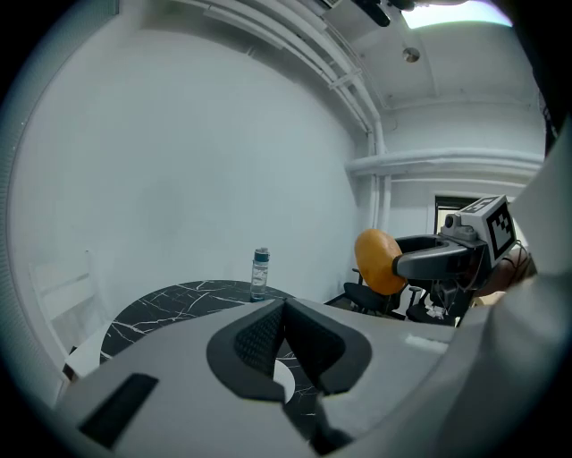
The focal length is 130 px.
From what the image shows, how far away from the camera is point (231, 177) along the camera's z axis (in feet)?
2.691

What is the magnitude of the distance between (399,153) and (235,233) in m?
1.891

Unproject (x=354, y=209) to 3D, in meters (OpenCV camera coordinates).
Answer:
(1.080, -0.314, 1.947)

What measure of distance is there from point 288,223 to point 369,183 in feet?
5.337

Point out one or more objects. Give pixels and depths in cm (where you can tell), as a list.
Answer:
- potato [379,261]: 13.9 cm
- water bottle [258,272]

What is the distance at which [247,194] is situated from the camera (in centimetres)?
90.4

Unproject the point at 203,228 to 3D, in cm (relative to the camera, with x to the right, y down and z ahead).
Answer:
(-49.7, -0.8, 74.9)

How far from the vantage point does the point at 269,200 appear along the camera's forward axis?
102.1 cm

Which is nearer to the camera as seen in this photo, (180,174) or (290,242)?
(180,174)

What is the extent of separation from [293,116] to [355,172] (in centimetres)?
115.1

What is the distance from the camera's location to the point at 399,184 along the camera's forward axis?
1512 millimetres

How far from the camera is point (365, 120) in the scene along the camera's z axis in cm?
143.4

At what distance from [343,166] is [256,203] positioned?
4.596 ft

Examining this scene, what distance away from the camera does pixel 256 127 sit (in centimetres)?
86.9

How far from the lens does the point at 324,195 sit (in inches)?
56.88

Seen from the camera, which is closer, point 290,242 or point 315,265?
point 290,242

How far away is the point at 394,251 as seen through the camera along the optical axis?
13.6 centimetres

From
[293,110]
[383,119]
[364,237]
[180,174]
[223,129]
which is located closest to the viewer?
[364,237]
